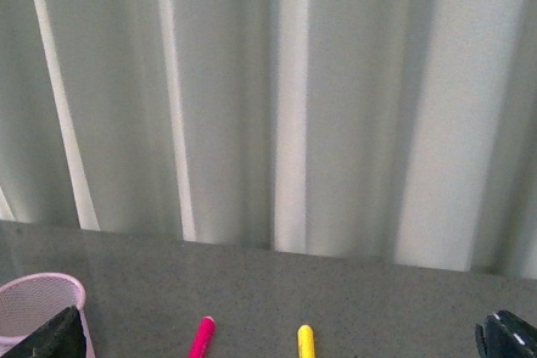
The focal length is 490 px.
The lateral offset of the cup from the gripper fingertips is 202 mm left.
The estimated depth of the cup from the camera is 451 mm.
